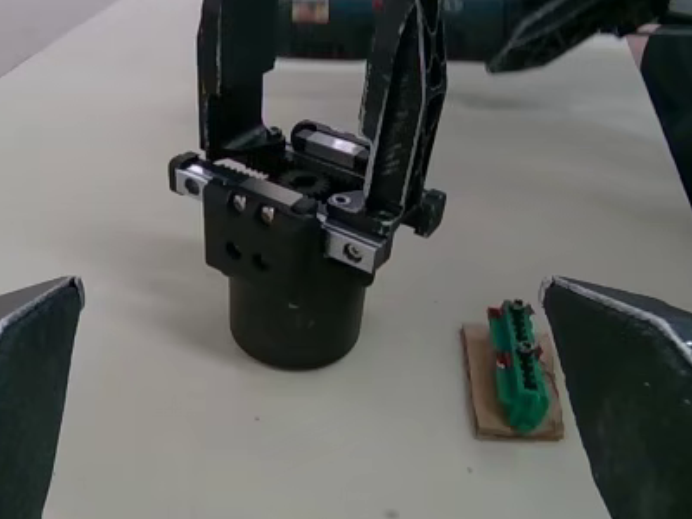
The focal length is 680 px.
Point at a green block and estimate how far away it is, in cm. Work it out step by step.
Pixel: (521, 381)
Edges: (496, 370), (538, 362)
Size in pixels = √((538 − 496)² + (370 − 362)²) = 43 px
Actual size ≈ 1.3 cm
Distance = focal length × actual size ÷ size in pixels = 680 × 1.3 ÷ 43 = 20.6 cm
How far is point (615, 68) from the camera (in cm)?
46.0
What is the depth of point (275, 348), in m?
0.23
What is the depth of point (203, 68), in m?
0.21
